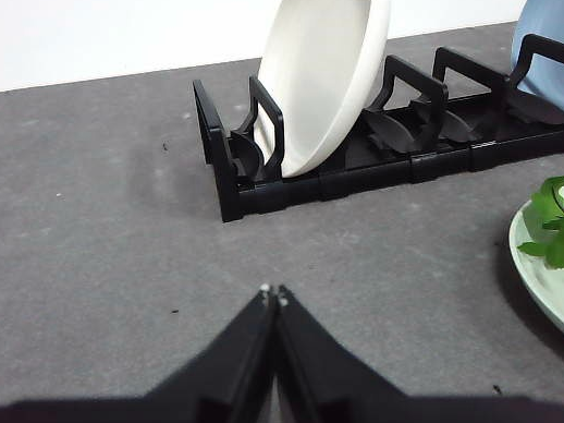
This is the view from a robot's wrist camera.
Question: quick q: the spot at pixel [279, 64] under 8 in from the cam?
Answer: No.

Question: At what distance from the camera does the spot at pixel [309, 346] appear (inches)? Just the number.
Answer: 4

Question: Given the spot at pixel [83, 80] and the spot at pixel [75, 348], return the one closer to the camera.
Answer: spot at pixel [75, 348]

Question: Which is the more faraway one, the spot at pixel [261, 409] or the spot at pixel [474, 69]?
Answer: spot at pixel [474, 69]

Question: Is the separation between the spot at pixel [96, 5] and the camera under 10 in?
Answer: No.

